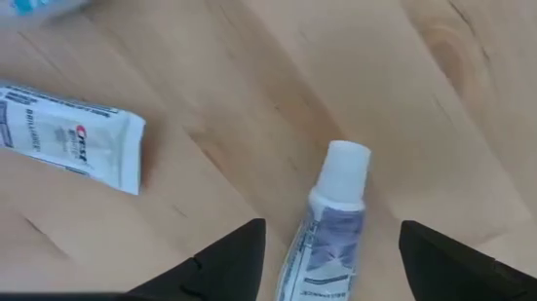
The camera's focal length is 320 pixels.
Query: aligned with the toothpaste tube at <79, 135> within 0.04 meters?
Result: No
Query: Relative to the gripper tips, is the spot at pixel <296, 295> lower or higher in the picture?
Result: Lower
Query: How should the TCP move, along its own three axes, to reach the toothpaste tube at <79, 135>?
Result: Left by 0.100 meters, then up by 0.028 meters, then forward by 0.024 meters
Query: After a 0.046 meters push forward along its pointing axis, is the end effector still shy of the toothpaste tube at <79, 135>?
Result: No
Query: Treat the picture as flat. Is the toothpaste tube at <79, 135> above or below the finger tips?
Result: Above
